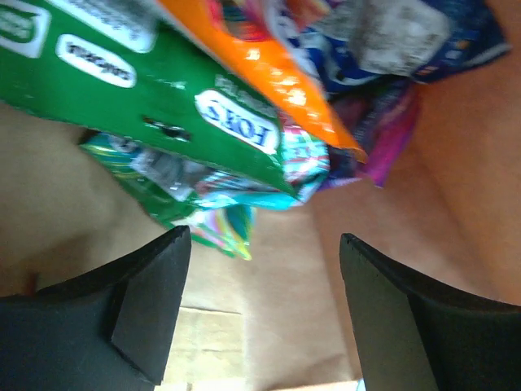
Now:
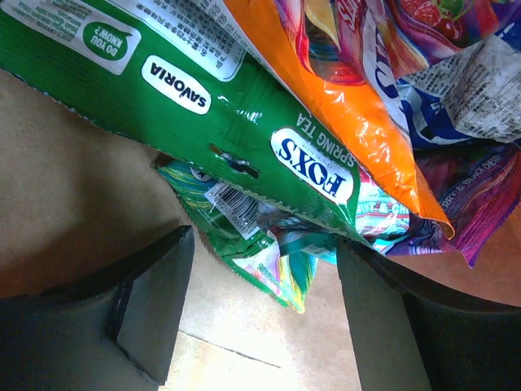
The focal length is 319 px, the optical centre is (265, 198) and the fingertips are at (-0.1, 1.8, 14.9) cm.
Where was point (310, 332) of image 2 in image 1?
[262, 277]
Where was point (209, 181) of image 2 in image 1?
[134, 151]
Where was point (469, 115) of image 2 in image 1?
[369, 53]
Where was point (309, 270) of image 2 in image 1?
[246, 218]
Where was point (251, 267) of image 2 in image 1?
[192, 226]
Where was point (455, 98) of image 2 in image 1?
[357, 39]
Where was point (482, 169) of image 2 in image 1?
[385, 103]
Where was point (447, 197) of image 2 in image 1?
[357, 131]
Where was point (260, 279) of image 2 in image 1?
[202, 236]
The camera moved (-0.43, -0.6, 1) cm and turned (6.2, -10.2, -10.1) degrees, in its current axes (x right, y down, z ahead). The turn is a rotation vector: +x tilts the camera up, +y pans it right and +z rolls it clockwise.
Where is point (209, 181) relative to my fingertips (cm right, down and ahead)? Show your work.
In image 1: (134, 151)
Lens distortion: small, but the parallax is too slight for a reliable depth
Estimated depth ≈ 13.3 cm
Right of the camera = (x - centre x) × depth / focal length = (209 - 265) × 13.3 / 319 = -2.3 cm
Down from the camera = (y - centre y) × depth / focal length = (181 - 198) × 13.3 / 319 = -0.7 cm
From the fingertips = (right, down, depth) - fingertips = (-2.3, -0.7, 13.3) - (-0.1, 1.8, 14.9) = (-2.2, -2.5, -1.6) cm
Is that point where the fingertips would close? no
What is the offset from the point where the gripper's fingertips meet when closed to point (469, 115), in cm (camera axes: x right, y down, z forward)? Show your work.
In image 1: (369, 53)
Lens distortion: small, but the parallax is too slight for a reliable depth
Estimated depth ≈ 18.7 cm
Right of the camera = (x - centre x) × depth / focal length = (469 - 265) × 18.7 / 319 = 12.0 cm
Down from the camera = (y - centre y) × depth / focal length = (115 - 198) × 18.7 / 319 = -4.9 cm
From the fingertips = (right, down, depth) - fingertips = (12.0, -4.9, 18.7) - (-0.1, 1.8, 14.9) = (12.1, -6.7, 3.8) cm
Is that point where the fingertips would close? no
